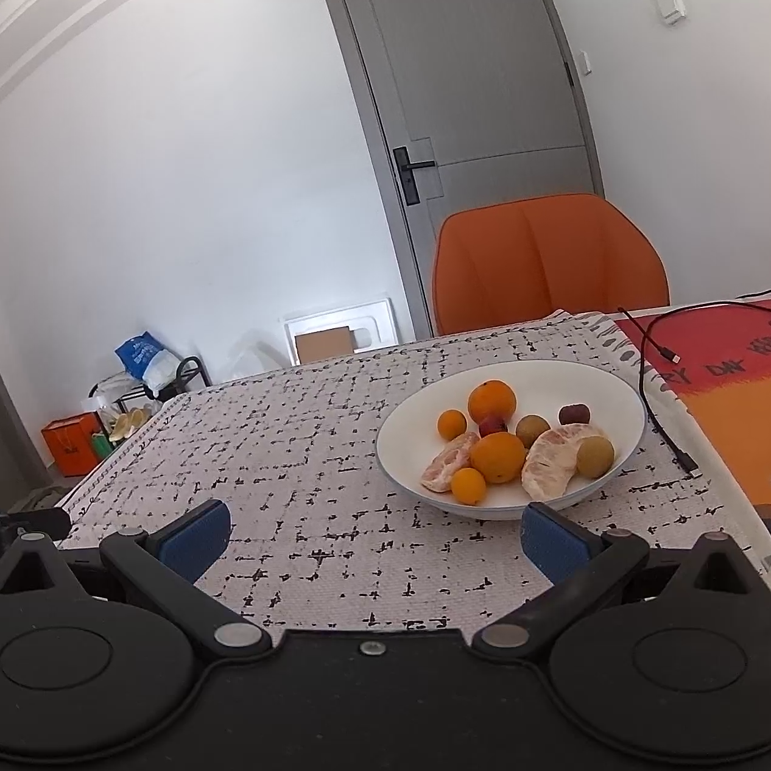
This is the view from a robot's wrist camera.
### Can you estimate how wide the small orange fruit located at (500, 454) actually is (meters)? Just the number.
0.036

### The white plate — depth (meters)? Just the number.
0.366

